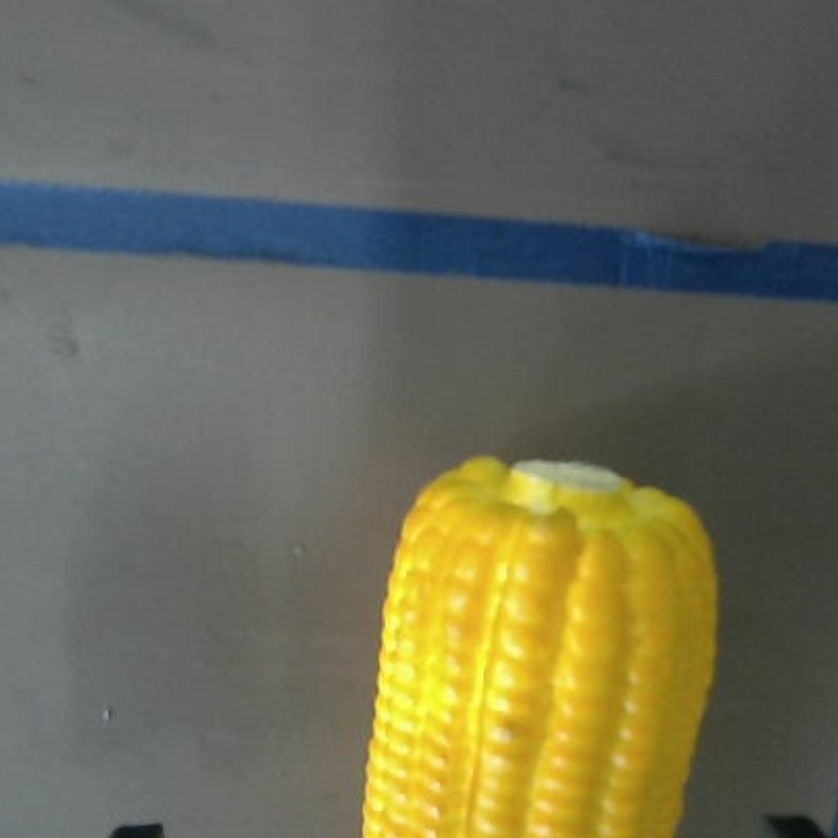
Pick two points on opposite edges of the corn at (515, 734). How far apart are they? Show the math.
Real span ≈ 4.7 cm
Edge pixels: (375, 719), (690, 753)
Span in the image = √((690 - 375)² + (753 - 719)²) = 317 px
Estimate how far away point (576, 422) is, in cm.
17.0
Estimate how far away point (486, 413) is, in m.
0.167
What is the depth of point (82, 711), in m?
0.174
